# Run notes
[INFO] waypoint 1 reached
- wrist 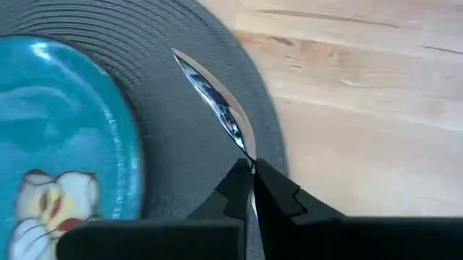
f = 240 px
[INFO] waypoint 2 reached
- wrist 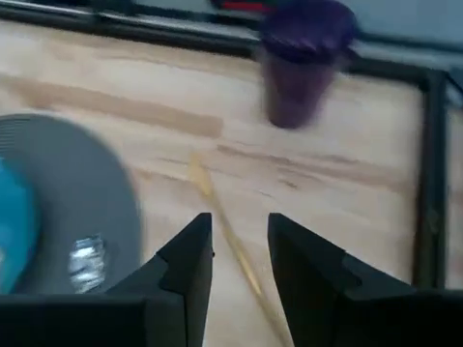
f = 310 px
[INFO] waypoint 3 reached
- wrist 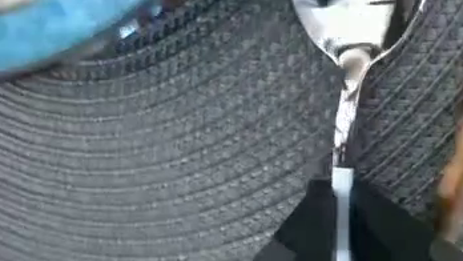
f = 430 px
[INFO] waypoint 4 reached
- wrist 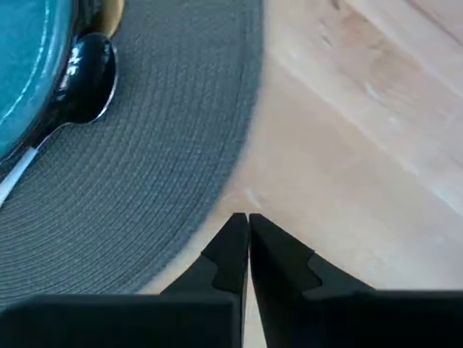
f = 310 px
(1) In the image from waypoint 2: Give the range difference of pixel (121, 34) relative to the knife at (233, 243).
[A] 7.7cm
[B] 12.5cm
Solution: [B]
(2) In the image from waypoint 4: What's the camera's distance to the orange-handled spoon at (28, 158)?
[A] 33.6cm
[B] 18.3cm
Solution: [B]
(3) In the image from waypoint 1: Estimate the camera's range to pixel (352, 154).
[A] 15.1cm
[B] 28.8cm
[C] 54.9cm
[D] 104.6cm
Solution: [A]
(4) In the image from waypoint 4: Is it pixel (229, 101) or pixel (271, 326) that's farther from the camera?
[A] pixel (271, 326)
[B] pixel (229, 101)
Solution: [B]
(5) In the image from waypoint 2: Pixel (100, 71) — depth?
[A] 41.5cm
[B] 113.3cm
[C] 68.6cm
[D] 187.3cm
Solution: [A]
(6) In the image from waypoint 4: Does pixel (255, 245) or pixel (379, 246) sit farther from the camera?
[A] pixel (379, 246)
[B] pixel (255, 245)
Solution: [A]
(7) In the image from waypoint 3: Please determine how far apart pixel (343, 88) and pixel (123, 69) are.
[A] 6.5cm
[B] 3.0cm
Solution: [A]
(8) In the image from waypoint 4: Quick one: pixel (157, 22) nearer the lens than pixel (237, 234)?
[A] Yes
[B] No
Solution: [B]
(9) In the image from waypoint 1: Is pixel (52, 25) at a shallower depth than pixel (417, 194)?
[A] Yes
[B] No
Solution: [B]
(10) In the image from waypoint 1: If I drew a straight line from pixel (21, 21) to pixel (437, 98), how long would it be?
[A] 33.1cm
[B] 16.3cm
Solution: [A]
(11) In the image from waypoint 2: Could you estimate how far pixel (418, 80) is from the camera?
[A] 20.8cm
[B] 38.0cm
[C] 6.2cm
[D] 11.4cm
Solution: [B]
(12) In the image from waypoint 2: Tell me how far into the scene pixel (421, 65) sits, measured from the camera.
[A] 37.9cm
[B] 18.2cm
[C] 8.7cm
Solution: [A]
